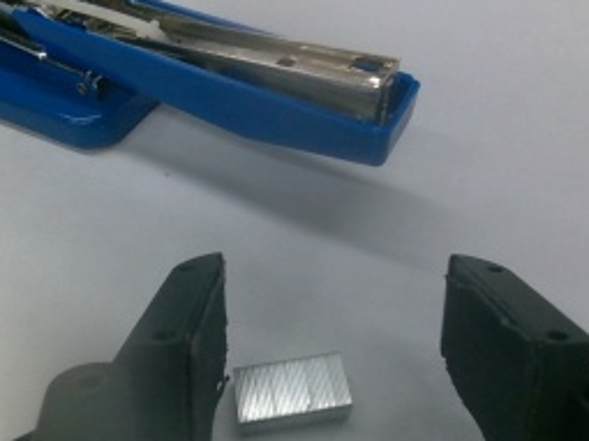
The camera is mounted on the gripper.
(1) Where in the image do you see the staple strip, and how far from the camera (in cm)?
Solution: x=292, y=391, 10.8 centimetres
